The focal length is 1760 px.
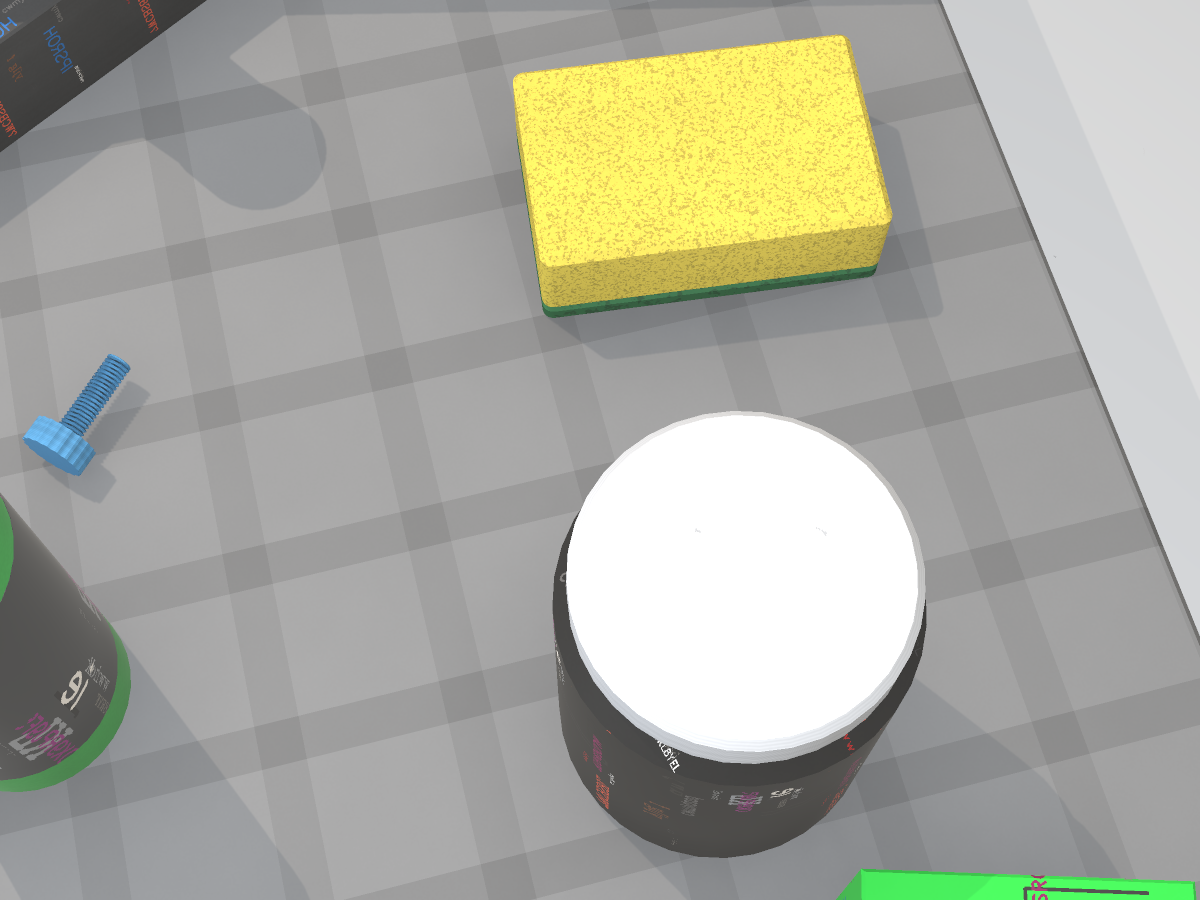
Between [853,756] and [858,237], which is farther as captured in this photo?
[858,237]

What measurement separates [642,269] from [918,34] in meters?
0.138

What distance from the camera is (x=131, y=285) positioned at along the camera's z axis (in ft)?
1.758

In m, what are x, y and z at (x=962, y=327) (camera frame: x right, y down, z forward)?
(0.110, -0.037, 0.531)

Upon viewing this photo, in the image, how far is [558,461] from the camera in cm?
51.4

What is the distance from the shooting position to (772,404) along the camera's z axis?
52.1 cm

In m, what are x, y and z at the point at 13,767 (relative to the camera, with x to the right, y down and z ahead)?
(-0.151, 0.082, 0.452)

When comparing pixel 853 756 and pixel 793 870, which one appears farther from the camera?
pixel 793 870

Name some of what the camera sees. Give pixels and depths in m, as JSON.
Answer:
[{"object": "jar", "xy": [734, 630], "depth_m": 0.375}, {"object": "bolt", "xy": [69, 431], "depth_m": 0.497}]

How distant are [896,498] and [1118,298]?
43.87 inches

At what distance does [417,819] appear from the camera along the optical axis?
473 millimetres

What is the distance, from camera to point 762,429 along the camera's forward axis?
39.4cm

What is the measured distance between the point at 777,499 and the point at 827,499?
0.011m

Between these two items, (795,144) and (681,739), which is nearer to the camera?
(681,739)

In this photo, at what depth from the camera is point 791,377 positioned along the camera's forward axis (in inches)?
20.65

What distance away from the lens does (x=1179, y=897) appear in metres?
0.405

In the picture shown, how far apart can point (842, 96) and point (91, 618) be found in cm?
26.1

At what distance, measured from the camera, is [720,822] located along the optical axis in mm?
420
